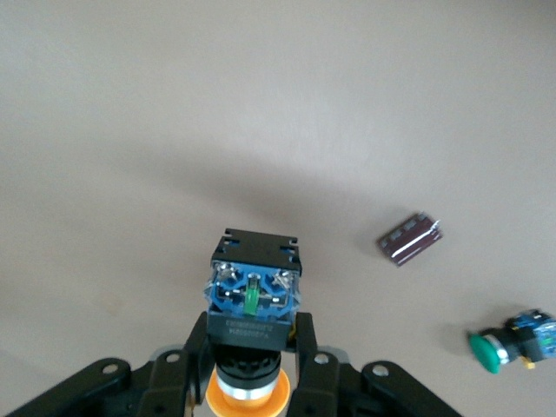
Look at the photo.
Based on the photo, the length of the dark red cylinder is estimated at 6 cm.
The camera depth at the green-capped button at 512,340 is 33 cm.
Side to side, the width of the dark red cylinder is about 3 cm.
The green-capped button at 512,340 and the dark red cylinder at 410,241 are 15 cm apart.
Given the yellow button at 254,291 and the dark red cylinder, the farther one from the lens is the dark red cylinder.
